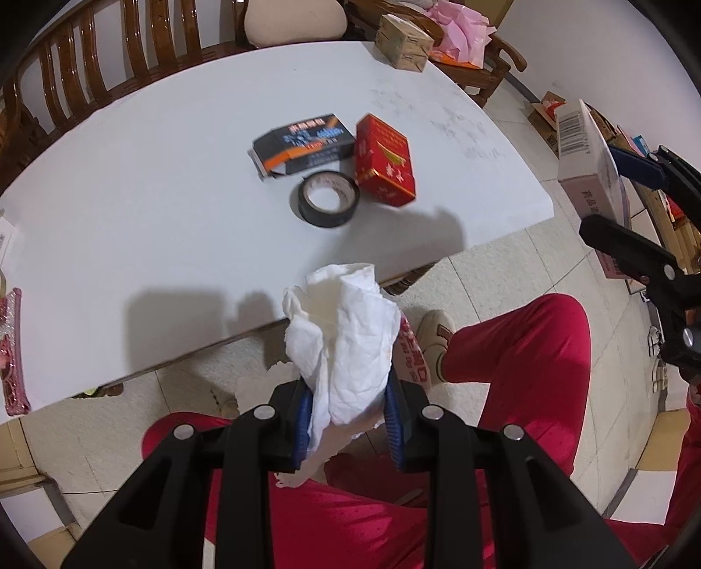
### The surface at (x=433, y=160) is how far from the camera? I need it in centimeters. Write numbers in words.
Twenty-eight centimetres

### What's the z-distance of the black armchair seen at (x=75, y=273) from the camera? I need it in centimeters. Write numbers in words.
Black armchair not visible

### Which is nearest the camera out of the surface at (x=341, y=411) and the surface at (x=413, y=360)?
The surface at (x=341, y=411)

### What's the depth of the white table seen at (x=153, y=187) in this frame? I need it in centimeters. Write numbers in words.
Twenty-one centimetres

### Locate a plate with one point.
Not found

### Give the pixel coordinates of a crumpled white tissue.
(x=346, y=346)

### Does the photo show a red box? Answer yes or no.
Yes

